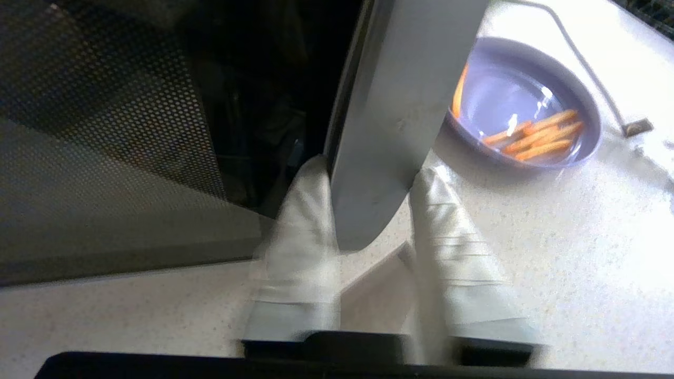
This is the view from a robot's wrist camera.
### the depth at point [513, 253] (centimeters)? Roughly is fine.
Somewhere near 32 centimeters.

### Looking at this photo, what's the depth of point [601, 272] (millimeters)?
Approximately 322 millimeters.

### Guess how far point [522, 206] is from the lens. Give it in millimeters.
Estimated at 346 millimeters.

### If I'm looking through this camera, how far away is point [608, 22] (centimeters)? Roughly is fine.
Roughly 53 centimeters from the viewpoint.

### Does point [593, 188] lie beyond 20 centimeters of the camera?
yes

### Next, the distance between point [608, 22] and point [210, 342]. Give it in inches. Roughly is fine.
Roughly 28 inches in a straight line.

